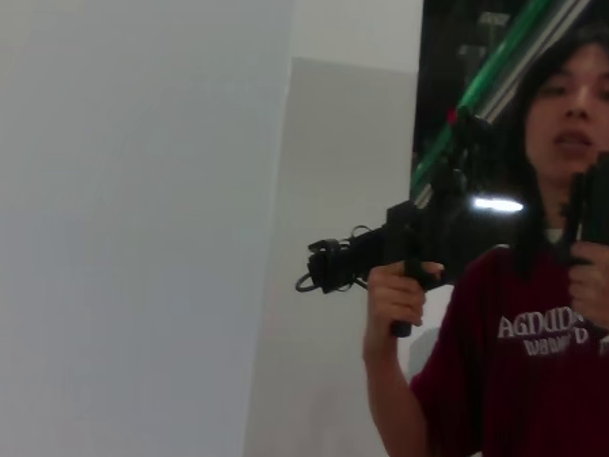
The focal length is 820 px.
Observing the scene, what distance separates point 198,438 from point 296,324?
1.089 m

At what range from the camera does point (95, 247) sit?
2.601ft

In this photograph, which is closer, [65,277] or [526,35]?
[65,277]

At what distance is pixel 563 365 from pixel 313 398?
2.841 ft

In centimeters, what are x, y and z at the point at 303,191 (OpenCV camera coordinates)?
(-0.3, -8.2, 184.1)

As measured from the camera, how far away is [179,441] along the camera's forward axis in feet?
2.514

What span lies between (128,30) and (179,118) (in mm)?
112

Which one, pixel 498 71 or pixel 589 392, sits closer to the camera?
pixel 589 392

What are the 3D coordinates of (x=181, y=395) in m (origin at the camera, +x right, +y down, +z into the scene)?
(-0.116, 0.157, 0.776)

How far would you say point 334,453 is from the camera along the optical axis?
1823mm

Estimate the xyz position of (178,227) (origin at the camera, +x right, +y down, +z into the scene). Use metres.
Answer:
(-0.125, -0.001, 0.814)

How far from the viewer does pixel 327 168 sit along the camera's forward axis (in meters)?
1.851

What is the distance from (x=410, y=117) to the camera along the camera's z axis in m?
1.874

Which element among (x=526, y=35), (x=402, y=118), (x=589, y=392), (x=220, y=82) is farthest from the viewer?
(x=526, y=35)

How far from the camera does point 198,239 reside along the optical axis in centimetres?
81.5

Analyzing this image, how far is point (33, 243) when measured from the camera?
2.566 feet

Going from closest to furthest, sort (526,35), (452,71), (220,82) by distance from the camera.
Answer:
(220,82) < (526,35) < (452,71)

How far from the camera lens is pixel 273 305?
185.7 cm

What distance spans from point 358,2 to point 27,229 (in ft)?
4.272

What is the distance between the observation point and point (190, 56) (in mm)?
863

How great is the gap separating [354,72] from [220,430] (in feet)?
4.097

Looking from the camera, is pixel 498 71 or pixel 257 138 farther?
pixel 498 71

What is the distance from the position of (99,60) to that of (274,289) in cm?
107.6
